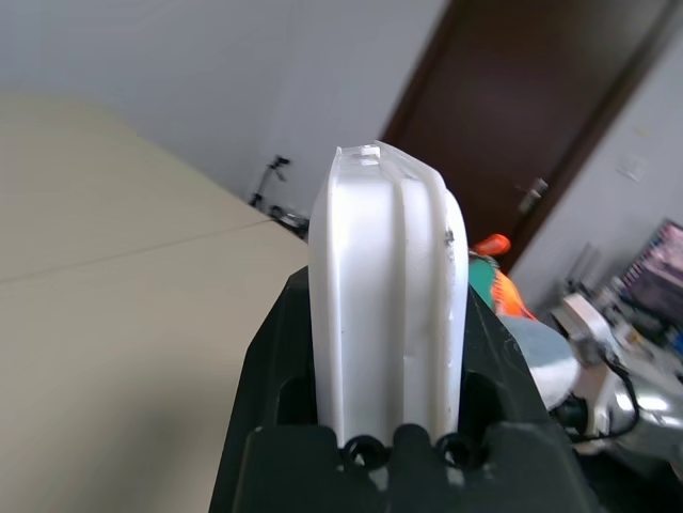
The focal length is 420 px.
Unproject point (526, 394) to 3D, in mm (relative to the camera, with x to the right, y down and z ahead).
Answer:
(31, 23, 72)

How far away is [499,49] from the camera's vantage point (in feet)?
6.67

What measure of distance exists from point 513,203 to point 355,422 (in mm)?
2330

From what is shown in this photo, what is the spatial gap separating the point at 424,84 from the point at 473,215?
2.359ft

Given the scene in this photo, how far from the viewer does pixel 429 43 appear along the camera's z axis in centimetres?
209.8

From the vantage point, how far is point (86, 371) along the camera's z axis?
0.35 metres

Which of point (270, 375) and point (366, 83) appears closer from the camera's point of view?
point (270, 375)

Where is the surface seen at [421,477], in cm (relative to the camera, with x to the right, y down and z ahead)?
(1.1, 3.0, 5.9)

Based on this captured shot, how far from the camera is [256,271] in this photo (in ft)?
2.12

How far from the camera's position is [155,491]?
11.80 inches

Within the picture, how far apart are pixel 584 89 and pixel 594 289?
102.6cm

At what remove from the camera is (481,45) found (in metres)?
2.04

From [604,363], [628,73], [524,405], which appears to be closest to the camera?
[524,405]

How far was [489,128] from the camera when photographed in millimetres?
2131

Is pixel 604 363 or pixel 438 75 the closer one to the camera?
pixel 604 363

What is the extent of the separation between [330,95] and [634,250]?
1.79 m

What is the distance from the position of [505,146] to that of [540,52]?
0.45 metres

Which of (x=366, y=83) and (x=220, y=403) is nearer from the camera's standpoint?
(x=220, y=403)

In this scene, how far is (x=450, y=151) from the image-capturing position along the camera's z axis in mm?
2194

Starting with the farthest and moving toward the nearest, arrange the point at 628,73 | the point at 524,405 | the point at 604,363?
the point at 628,73, the point at 604,363, the point at 524,405

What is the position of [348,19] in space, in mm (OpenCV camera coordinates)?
(27, -1230, 2149)

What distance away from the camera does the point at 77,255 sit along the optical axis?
466 millimetres

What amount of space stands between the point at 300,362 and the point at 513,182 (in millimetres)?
2317
